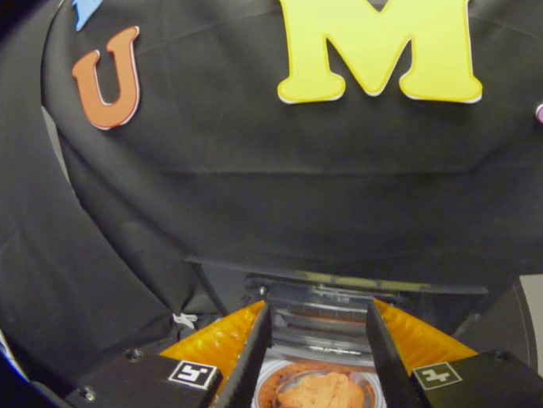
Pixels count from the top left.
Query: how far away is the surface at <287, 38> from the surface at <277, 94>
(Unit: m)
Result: 0.124
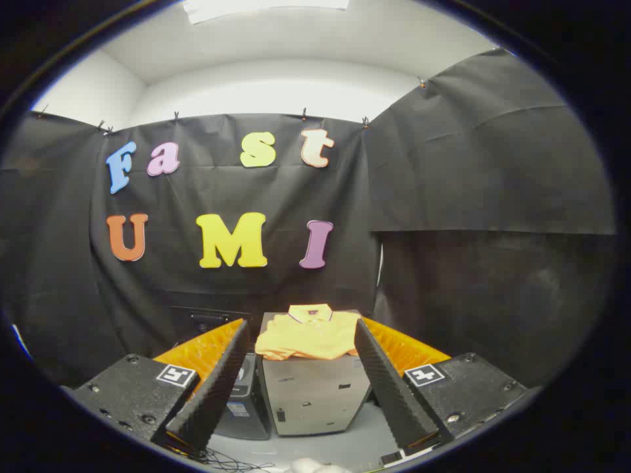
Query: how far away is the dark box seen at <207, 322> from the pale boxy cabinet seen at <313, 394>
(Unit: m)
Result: 0.510
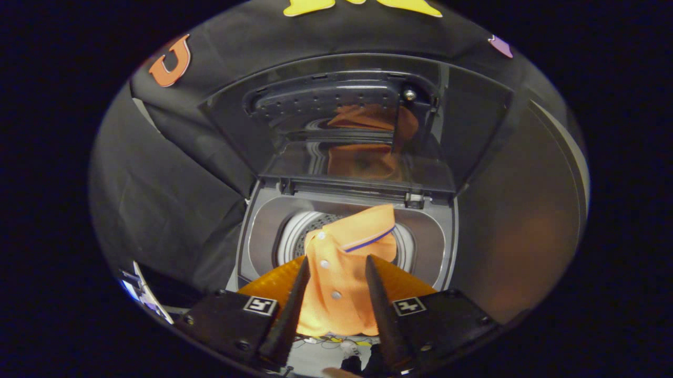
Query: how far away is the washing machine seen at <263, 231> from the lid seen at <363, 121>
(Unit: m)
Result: 0.284
